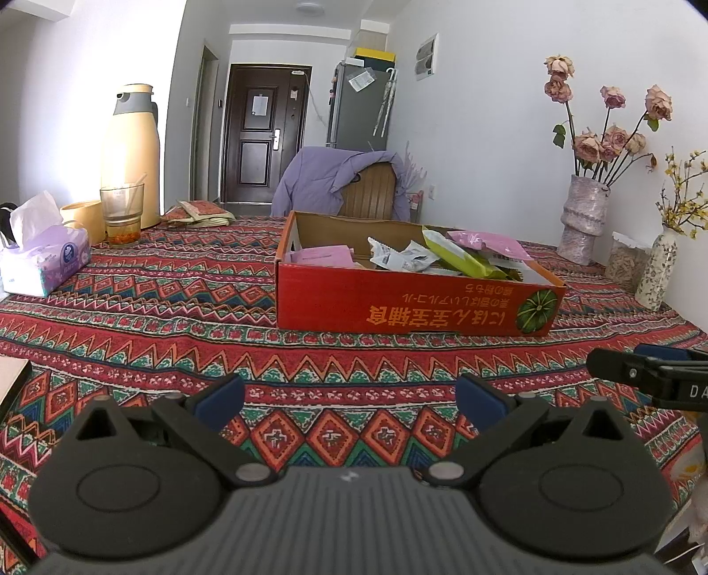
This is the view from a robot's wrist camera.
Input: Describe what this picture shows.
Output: A robot gripper faces a table with a colorful patterned cloth, on which sit an open red cardboard box of packets, vases of flowers, a tall flask and a tissue box, with a dark door in the background.
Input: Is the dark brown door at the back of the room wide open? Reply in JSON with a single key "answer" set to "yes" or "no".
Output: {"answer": "no"}
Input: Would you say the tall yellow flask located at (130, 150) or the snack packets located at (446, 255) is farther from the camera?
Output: tall yellow flask
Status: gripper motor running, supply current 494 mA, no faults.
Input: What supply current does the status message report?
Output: The reported supply current is 494 mA.
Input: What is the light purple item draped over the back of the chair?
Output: A piece of clothing
